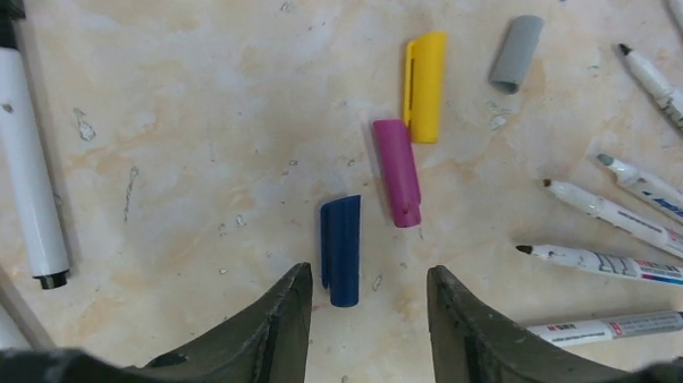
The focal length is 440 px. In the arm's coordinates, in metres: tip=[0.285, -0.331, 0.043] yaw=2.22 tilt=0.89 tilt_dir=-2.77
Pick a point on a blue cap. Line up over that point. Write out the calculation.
Blue cap: at (342, 213)
Where the gripper would land: (357, 270)
Gap right in the image: about -0.006 m
Gap up in the image: about 0.022 m
Image right, in the arm's axes = (cos(yaw), sin(yaw)) = (cos(2.22), sin(2.22)) = (-0.605, 0.797)
Image up, in the arm's axes = (-sin(yaw), cos(yaw)) = (-0.797, -0.605)
Move = gap right * image right + gap up * image up = -0.006 * (-0.605, 0.797) + 0.022 * (-0.797, -0.605) = (-0.014, -0.018) m
Goal = tip + move = (0.285, -0.331) + (-0.014, -0.018) = (0.271, -0.349) m
Distance to move = sqrt((-0.014)^2 + (-0.018)^2) = 0.023 m
Lined up before the move (within 0.02 m)? 0.023 >= 0.02, so no
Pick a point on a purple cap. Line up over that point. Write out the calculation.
Purple cap: at (391, 134)
Where the gripper would land: (357, 270)
Gap right in the image: about 0.012 m
Gap up in the image: about 0.051 m
Image right, in the arm's axes = (cos(yaw), sin(yaw)) = (cos(2.22), sin(2.22)) = (-0.605, 0.797)
Image up, in the arm's axes = (-sin(yaw), cos(yaw)) = (-0.797, -0.605)
Move = gap right * image right + gap up * image up = 0.012 * (-0.605, 0.797) + 0.051 * (-0.797, -0.605) = (-0.048, -0.021) m
Goal = tip + move = (0.285, -0.331) + (-0.048, -0.021) = (0.237, -0.352) m
Distance to move = sqrt((-0.048)^2 + (-0.021)^2) = 0.052 m
Lined up before the move (within 0.02 m)? 0.052 >= 0.02, so no
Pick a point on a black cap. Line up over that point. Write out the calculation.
Black cap: at (53, 281)
Where the gripper would land: (357, 270)
Gap right in the image: about -0.098 m
Gap up in the image: about 0.002 m
Image right, in the arm's axes = (cos(yaw), sin(yaw)) = (cos(2.22), sin(2.22)) = (-0.605, 0.797)
Image up, in the arm's axes = (-sin(yaw), cos(yaw)) = (-0.797, -0.605)
Move = gap right * image right + gap up * image up = -0.098 * (-0.605, 0.797) + 0.002 * (-0.797, -0.605) = (0.058, -0.079) m
Goal = tip + move = (0.285, -0.331) + (0.058, -0.079) = (0.343, -0.410) m
Distance to move = sqrt(0.058^2 + (-0.079)^2) = 0.098 m
Lined up before the move (within 0.02 m)? 0.098 >= 0.02, so no
